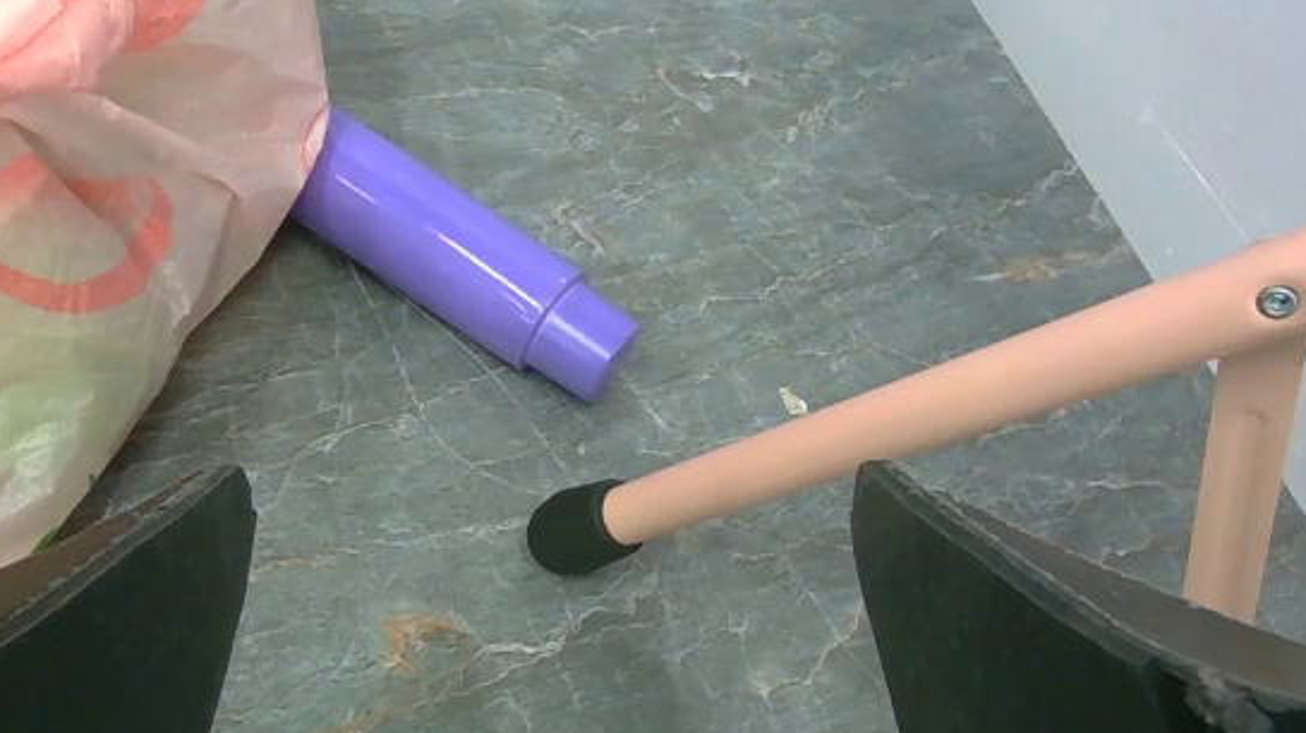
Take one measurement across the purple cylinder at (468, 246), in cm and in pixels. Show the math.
Actual span ≈ 3.1 cm
Edges: (425, 311), (492, 212)
Span in the image = √((492 - 425)² + (311 - 212)²) = 120 px
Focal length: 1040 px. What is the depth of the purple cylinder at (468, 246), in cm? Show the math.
Distance from the camera = focal length · actual span / span in the image = 1040 · 3.1 / 120 = 26.9 cm
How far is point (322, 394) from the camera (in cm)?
26.5
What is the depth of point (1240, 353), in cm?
14.6
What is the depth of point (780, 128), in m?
0.37
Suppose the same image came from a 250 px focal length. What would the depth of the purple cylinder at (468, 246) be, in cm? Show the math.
Distance from the camera = focal length · actual span / span in the image = 250 · 3.1 / 120 = 6.5 cm
